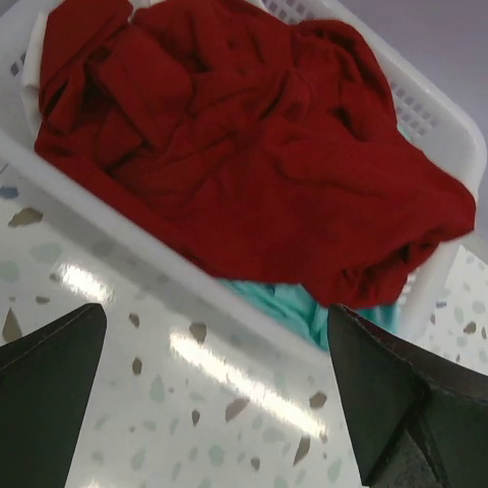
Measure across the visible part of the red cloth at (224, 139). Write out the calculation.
Real size ≈ 30.3 cm
Edges: (40, 99), (467, 192)
Size in the image = √((467 − 40)² + (192 − 99)²) = 437 px
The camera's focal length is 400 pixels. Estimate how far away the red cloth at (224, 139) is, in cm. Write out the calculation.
Depth = focal length × real size ÷ size in the image = 400 × 30.3 ÷ 437 = 27.7 cm
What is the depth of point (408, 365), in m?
0.087
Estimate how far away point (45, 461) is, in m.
0.101
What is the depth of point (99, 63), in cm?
24.8
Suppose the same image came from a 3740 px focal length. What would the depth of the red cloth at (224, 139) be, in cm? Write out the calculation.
Depth = focal length × real size ÷ size in the image = 3740 × 30.3 ÷ 437 = 259.3 cm
